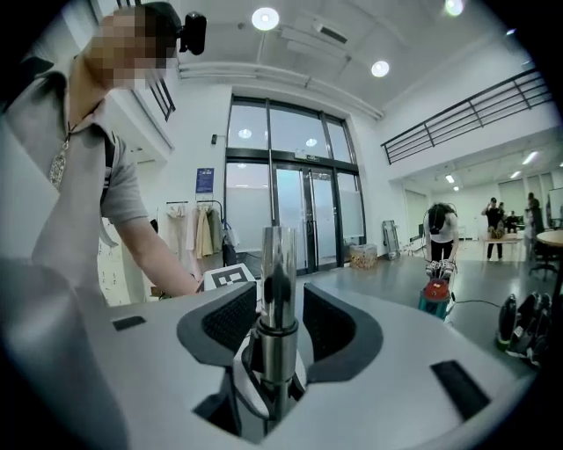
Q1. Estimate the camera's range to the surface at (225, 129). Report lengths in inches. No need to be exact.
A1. 89 inches

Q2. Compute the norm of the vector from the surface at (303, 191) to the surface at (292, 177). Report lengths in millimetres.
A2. 399 millimetres

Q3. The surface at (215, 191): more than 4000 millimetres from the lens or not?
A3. No

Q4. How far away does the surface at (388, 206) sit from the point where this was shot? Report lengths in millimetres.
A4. 3425 millimetres

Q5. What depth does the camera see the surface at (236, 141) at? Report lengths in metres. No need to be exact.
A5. 2.60 metres

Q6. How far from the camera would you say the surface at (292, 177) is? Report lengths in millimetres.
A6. 2932 millimetres

